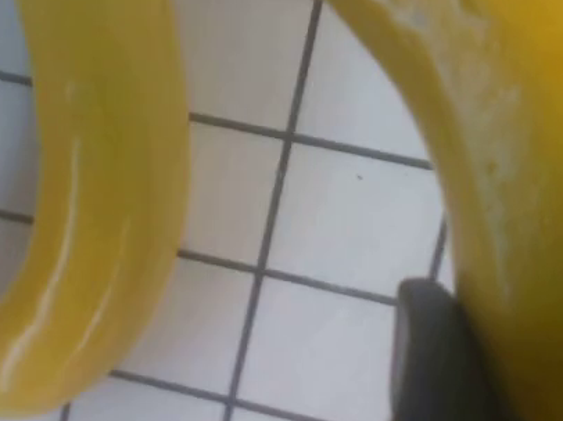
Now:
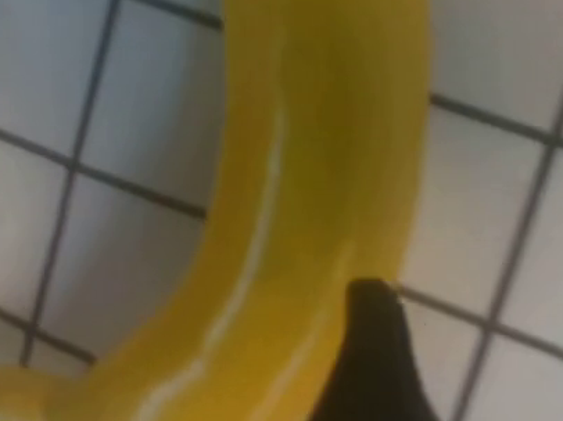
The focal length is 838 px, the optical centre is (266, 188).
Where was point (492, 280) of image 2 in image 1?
[259, 241]
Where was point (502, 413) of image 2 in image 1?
[280, 336]
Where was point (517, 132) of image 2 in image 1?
[260, 134]
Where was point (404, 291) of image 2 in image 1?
[201, 259]
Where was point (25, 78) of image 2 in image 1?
out of view
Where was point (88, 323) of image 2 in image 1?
out of view
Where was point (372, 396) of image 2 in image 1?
on the gripper
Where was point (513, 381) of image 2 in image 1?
[284, 311]
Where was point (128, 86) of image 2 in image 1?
out of view
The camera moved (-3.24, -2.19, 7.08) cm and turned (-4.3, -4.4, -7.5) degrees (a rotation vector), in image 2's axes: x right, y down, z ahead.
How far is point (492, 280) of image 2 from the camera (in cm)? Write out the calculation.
Same point in image 1: (259, 241)
Lens distortion: small
Without the rotation = (259, 241) rotated by (4.3, 4.4, 7.5) degrees = (320, 181)
Parallax in x = 320 - 492 = -172 px
Pixels from centre = 320 - 266 = 54 px
Depth = (focal length · move right - pixels from centre · move ahead) / parallax = (838 · (-3.24) - 54 · 7.08) / (-172) = (-2715.12 - 382.32) / (-172) = -3097.44 / (-172) = 18.0 cm
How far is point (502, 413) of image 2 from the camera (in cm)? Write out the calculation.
Same point in image 1: (280, 336)
Lens distortion: small
Without the rotation = (280, 336) rotated by (4.3, 4.4, 7.5) degrees = (329, 277)
Parallax in x = 329 - 502 = -173 px
Pixels from centre = 329 - 266 = 63 px
Depth = (focal length · move right - pixels from centre · move ahead) / parallax = (838 · (-3.24) - 63 · 7.08) / (-173) = (-2715.12 - 446.04) / (-173) = -3161.16 / (-173) = 18.3 cm
